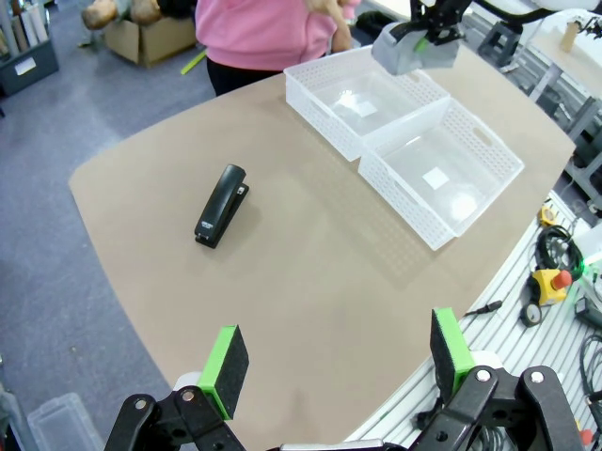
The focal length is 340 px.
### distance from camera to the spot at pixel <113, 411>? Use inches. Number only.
41.1

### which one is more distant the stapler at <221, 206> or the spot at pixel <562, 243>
spot at pixel <562, 243>

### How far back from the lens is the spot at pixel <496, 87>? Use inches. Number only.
33.6

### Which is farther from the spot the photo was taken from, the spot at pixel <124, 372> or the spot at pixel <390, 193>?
spot at pixel <124, 372>

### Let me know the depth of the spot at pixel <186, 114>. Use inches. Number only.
23.7

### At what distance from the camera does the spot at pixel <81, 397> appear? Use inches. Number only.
40.8

